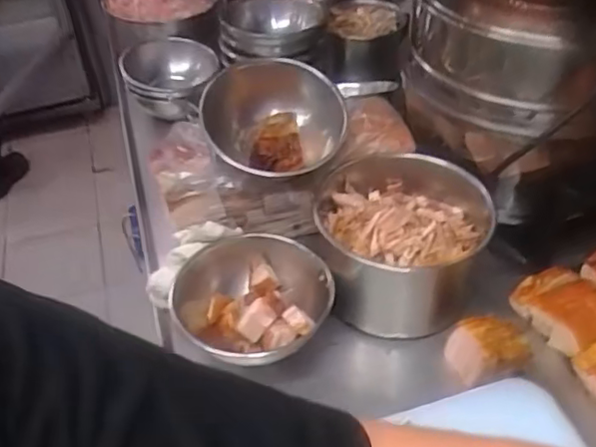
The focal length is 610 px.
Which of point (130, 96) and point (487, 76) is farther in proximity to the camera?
point (130, 96)

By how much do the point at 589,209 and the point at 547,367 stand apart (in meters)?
0.209

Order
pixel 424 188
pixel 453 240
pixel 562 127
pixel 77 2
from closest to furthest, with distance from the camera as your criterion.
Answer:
pixel 562 127
pixel 453 240
pixel 424 188
pixel 77 2

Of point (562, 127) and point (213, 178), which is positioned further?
point (213, 178)

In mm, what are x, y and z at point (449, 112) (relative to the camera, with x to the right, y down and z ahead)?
(171, -126, 688)

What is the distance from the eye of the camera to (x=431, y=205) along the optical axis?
28.73 inches

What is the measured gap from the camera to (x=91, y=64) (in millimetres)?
2683

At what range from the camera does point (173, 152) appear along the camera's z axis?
0.718 meters

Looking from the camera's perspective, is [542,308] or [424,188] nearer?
[542,308]

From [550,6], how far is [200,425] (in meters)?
0.583

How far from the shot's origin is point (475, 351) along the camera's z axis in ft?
1.971

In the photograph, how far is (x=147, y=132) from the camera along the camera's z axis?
3.374ft

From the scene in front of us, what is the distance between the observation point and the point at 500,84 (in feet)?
2.564

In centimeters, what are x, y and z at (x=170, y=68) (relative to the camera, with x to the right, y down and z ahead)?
(-22.3, -27.1, 108.0)

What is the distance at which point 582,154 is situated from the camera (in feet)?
2.256

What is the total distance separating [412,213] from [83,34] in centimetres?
236.7

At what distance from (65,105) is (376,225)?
95.75 inches

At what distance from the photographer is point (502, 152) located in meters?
0.715

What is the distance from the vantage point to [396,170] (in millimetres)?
762

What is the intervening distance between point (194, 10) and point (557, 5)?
751 mm

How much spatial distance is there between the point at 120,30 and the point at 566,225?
0.812 m

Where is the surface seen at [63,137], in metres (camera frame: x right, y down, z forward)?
(-0.959, -0.353, 2.545)

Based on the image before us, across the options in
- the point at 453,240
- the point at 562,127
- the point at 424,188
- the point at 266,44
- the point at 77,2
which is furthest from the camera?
the point at 77,2
